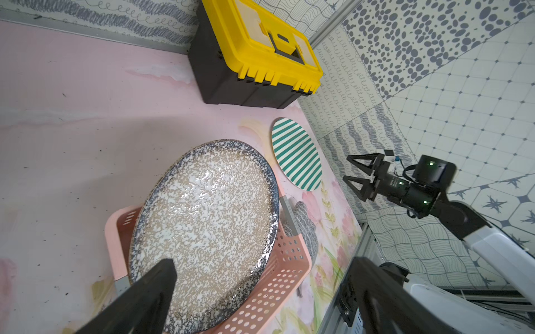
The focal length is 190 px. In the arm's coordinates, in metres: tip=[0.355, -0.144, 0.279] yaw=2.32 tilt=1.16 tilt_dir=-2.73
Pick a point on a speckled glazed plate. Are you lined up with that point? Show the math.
Speckled glazed plate: at (207, 223)
Spot straight below the gripper: (154, 285)
Offset right in the picture ≈ 0.038 m
Offset up in the picture ≈ 0.074 m
Picture right, in the arm's axes = (cos(yaw), sin(yaw)) = (cos(2.32), sin(2.32)) = (-0.681, 0.732)
Picture up, in the arm's axes = (-sin(yaw), cos(yaw)) = (-0.732, -0.681)
Move = offset right × picture right + offset up × picture up = 0.038 × (-0.681, 0.732) + 0.074 × (-0.732, -0.681) = (-0.080, -0.023) m
New position = tip + move = (0.355, -0.144) + (-0.080, -0.023) = (0.275, -0.167) m
Length of the move = √((-0.080)² + (-0.023)²) = 0.083 m
Lined up (within 0.02 m)? 0.083 ≥ 0.02, so no
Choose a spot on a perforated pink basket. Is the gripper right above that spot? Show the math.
Perforated pink basket: at (288, 266)
Spot straight below the gripper: (154, 285)
Offset right in the picture ≈ 0.244 m
Offset up in the picture ≈ 0.036 m
Picture right, in the arm's axes = (cos(yaw), sin(yaw)) = (cos(2.32), sin(2.32)) = (-0.681, 0.732)
Picture up, in the arm's axes = (-sin(yaw), cos(yaw)) = (-0.732, -0.681)
Move = offset right × picture right + offset up × picture up = 0.244 × (-0.681, 0.732) + 0.036 × (-0.732, -0.681) = (-0.193, 0.154) m
New position = tip + move = (0.355, -0.144) + (-0.193, 0.154) = (0.162, 0.010) m
Length of the move = √((-0.193)² + 0.154²) = 0.247 m
Lined up (within 0.02 m)? 0.247 ≥ 0.02, so no
